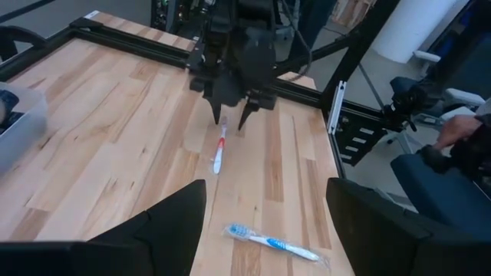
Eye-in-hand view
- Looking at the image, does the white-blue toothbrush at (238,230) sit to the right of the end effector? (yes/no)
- No
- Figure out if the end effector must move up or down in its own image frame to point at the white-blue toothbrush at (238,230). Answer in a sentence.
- For the jaws to point directly at the white-blue toothbrush at (238,230), the camera frame direction is down.
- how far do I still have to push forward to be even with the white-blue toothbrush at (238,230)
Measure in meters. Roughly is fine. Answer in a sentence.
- Moving straight along its axis, the tool tip reaches the level of the white-blue toothbrush at (238,230) after 0.23 meters.
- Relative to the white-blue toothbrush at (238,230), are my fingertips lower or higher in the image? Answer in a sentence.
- In the image, the fingertips appear higher than the white-blue toothbrush at (238,230).
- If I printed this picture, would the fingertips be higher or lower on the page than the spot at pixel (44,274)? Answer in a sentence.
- In the picture, the fingertips appear higher than the spot at pixel (44,274).
